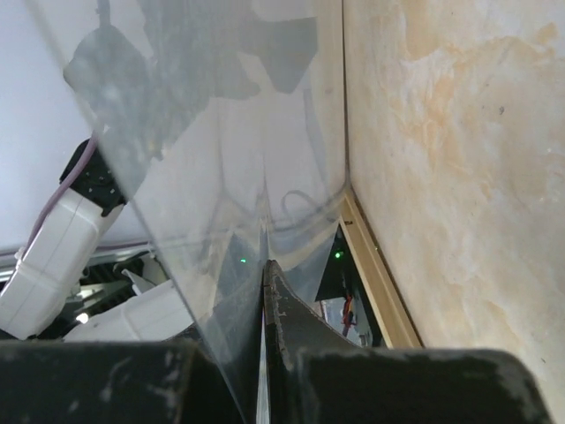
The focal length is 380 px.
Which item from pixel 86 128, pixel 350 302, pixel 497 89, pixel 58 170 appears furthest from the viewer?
pixel 58 170

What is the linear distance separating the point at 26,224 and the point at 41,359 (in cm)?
86.6

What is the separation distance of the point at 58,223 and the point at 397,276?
0.333 metres

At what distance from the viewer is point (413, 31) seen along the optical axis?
16.9 centimetres

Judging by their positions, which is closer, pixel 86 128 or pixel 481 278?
pixel 481 278

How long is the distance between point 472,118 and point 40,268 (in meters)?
0.427

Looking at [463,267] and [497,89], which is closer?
[497,89]

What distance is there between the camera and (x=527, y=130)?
107 millimetres

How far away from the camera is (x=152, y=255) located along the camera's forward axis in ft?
2.680

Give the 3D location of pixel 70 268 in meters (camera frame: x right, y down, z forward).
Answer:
(-0.228, 0.061, 0.402)

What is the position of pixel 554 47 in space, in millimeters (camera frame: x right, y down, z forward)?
(65, -39, 92)

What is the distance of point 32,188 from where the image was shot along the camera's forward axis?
0.680m

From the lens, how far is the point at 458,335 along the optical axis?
0.179 m

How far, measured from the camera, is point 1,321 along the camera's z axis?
0.402 metres

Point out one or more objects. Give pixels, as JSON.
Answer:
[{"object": "clear sheet", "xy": [200, 159]}]

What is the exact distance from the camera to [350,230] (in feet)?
1.122

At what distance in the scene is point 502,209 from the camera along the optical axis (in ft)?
0.413

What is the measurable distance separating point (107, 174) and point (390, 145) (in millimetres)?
275
